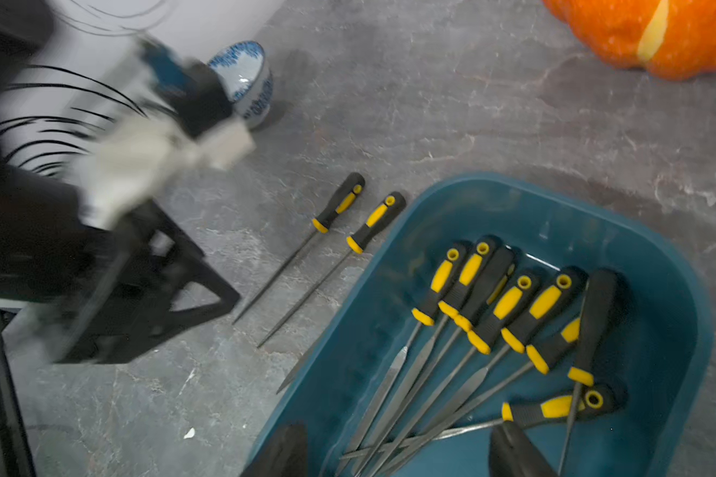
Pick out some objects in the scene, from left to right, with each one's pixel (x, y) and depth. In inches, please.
yellow black handled file: [345, 195], 13.2 in
yellow black handled file: [394, 203], 12.4 in
yellow black handled file: [447, 273], 10.3 in
yellow black handled file: [484, 248], 10.4 in
yellow black handled file: [492, 280], 9.8 in
yellow black handled file: [526, 284], 9.5 in
yellow black handled file: [546, 353], 8.6 in
yellow black handled file: [569, 282], 9.1 in
yellow black handled file: [600, 399], 7.8 in
yellow black handled file: [604, 285], 8.2 in

